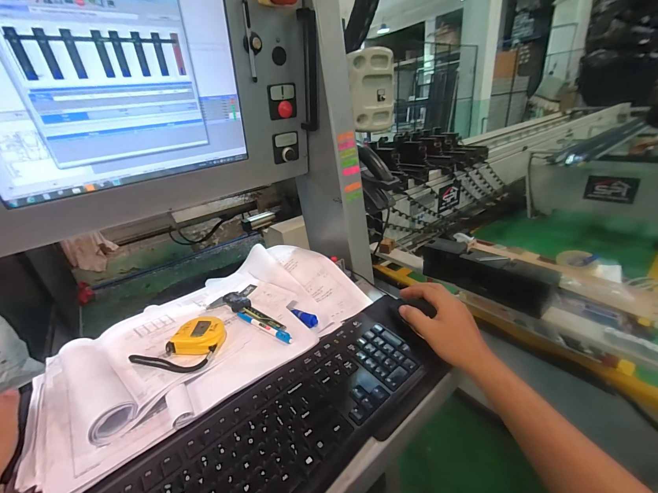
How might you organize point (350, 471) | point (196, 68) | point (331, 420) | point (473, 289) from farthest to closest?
point (473, 289) → point (196, 68) → point (331, 420) → point (350, 471)

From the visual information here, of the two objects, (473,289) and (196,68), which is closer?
(196,68)

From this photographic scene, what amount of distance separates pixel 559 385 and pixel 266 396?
1.162 m

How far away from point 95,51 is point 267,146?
27.4 centimetres

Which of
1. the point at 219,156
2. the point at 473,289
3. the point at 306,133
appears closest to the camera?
the point at 219,156

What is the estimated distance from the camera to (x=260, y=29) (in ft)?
1.561

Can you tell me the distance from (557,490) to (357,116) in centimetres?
170.8

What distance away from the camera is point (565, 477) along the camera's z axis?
31.0 centimetres

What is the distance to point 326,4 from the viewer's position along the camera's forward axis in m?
0.502

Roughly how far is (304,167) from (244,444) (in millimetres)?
524

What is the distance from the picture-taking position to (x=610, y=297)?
3.245 ft

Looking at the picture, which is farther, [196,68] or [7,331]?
[7,331]

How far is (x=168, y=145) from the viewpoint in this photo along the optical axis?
0.465 metres

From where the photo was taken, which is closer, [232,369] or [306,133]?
[232,369]

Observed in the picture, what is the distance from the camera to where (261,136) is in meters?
0.555

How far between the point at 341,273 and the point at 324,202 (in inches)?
7.02

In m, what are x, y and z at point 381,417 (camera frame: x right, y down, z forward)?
(0.064, 0.209, 0.353)

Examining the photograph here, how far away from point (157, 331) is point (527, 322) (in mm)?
1469

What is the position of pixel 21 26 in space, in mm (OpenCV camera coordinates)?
(-340, -243, 320)

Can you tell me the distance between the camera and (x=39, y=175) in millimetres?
381

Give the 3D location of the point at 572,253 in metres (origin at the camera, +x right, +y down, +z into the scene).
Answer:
(1.032, 0.031, 1.227)

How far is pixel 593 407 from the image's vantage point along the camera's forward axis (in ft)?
3.083

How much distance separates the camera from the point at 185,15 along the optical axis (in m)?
0.410
